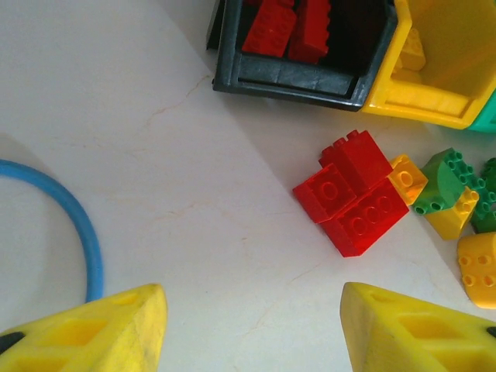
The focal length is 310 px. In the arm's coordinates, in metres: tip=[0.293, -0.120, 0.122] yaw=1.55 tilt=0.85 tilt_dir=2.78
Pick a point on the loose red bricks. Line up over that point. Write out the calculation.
Loose red bricks: pixel (353, 193)
Where the gripper would land: (192, 296)
Gap right in the picture ≈ 0.110 m
Gap up in the picture ≈ 0.070 m
Picture right, in the arm's axes = (cos(yaw), sin(yaw)) = (cos(1.55), sin(1.55)) = (0.021, 1.000)
Picture up, in the arm's axes = (-sin(yaw), cos(yaw)) = (-1.000, 0.021)
Move = gap right × picture right + gap up × picture up = 0.110 × (0.021, 1.000) + 0.070 × (-1.000, 0.021) = (-0.068, 0.111) m
New position = tip + move = (0.293, -0.120) + (-0.068, 0.111) = (0.225, -0.009) m
Length of the move = √((-0.068)² + 0.111²) = 0.130 m
Lined up already (within 0.02 m)? 0.130 ≥ 0.02, so no
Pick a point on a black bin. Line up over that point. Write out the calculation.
Black bin: pixel (294, 77)
Where the gripper would land: (192, 296)
Gap right in the picture ≈ 0.058 m
Gap up in the picture ≈ 0.147 m
Picture right, in the arm's axes = (cos(yaw), sin(yaw)) = (cos(1.55), sin(1.55)) = (0.021, 1.000)
Picture up, in the arm's axes = (-sin(yaw), cos(yaw)) = (-1.000, 0.021)
Move = gap right × picture right + gap up × picture up = 0.058 × (0.021, 1.000) + 0.147 × (-1.000, 0.021) = (-0.146, 0.061) m
New position = tip + move = (0.293, -0.120) + (-0.146, 0.061) = (0.147, -0.059) m
Length of the move = √((-0.146)² + 0.061²) = 0.158 m
Lined up already (within 0.02 m)? 0.158 ≥ 0.02, so no
